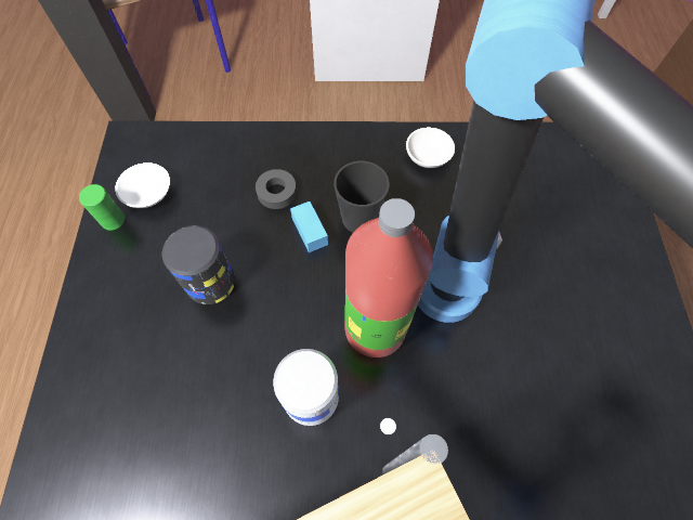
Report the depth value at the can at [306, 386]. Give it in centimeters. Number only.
54.4
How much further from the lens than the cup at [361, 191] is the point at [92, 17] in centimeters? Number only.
83.4
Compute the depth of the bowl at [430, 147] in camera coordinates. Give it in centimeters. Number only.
82.9
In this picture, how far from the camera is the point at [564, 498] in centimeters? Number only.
59.4
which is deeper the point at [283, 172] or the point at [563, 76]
point at [283, 172]
